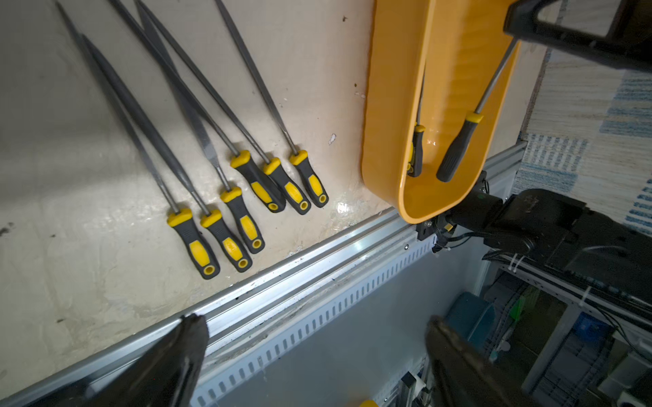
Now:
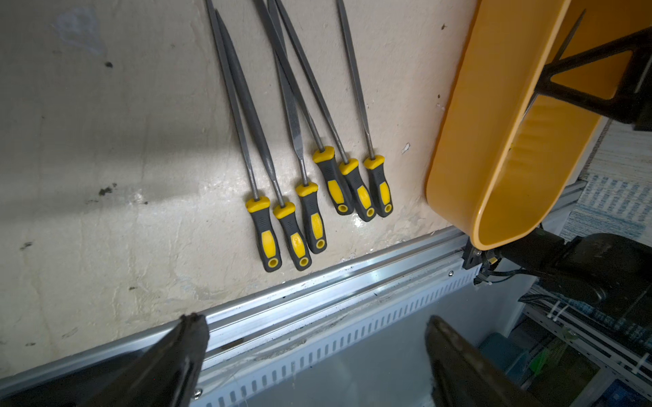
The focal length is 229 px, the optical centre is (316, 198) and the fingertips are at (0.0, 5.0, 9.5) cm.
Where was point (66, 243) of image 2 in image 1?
out of view
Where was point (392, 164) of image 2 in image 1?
[321, 156]
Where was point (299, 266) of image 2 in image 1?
[238, 268]
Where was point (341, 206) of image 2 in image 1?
[271, 204]
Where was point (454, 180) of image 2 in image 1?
[379, 163]
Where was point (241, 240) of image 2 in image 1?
[173, 254]
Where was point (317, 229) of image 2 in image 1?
[249, 230]
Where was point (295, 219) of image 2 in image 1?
[225, 225]
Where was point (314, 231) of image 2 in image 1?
[247, 232]
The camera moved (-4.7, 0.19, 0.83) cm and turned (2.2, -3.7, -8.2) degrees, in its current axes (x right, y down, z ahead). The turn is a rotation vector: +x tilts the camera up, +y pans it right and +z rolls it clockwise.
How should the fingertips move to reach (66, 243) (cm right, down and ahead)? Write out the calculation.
Match in image 1: out of view, so can't triangulate
Depth by eye ≈ 12.6 cm
Right of the camera = (x − centre x) × depth ÷ focal length = (66 − 316) × 12.6 ÷ 229 = -13.8 cm
Down from the camera = (y − centre y) × depth ÷ focal length = (243 − 198) × 12.6 ÷ 229 = 2.5 cm
From the fingertips = (right, down, depth) − fingertips = (-13.8, 2.5, 12.6) − (0.0, 5.0, 9.5) = (-13.8, -2.5, 3.1) cm
If I closed now, would that point be between the fingertips? no
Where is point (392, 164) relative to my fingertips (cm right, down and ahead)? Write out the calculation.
Match in image 1: (321, 156)
Lens distortion: small
With the camera's turn undone = (321, 156) rotated by (-2.2, 3.7, 8.2) degrees = (341, 167)
Shift in x = 341 − 392 = -51 px
Pixels from centre = 341 − 316 = 25 px
Depth = (focal length × move right − pixels from centre × move ahead) ÷ shift = (229 × (-4.7) − 25 × 0.83) ÷ (-51) = (-1076.3 − 20.75) ÷ (-51) = -1097.05 ÷ (-51) = 21.5 cm
Right of the camera ≈ 7.2 cm
Down from the camera ≈ -3.0 cm
From the fingertips = (right, down, depth) − fingertips = (7.2, -3.0, 21.5) − (0.0, 5.0, 9.5) = (7.2, -8.0, 12.0) cm
If I closed now, would that point be between the fingertips? no
